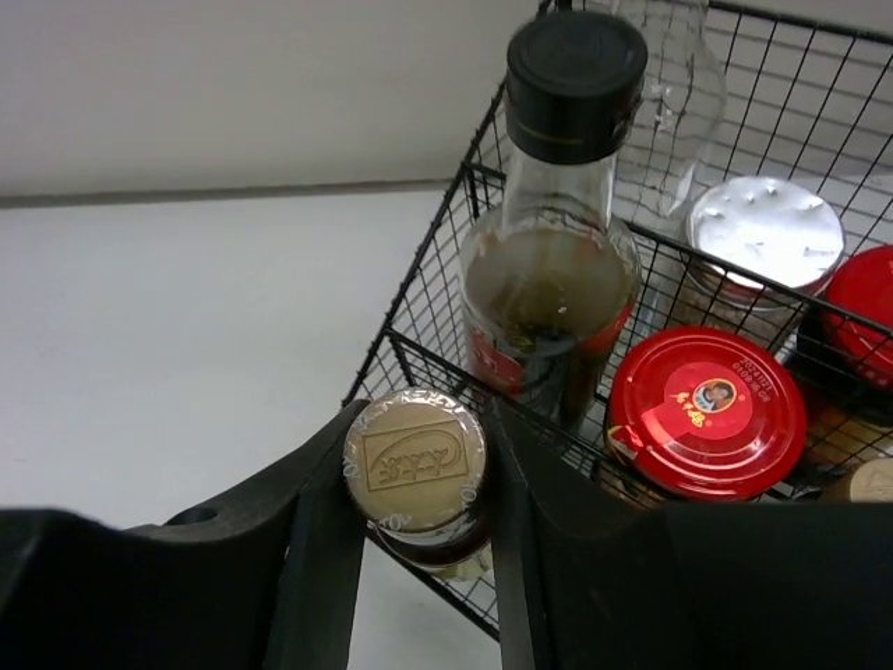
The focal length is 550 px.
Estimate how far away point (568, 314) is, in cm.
18.2
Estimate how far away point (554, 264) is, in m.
0.174
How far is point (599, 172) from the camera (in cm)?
13.5
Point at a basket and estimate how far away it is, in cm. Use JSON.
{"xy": [807, 131], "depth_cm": 46.6}
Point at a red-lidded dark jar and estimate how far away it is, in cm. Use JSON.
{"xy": [705, 411], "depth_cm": 19.2}
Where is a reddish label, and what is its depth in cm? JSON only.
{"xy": [494, 369], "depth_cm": 21.0}
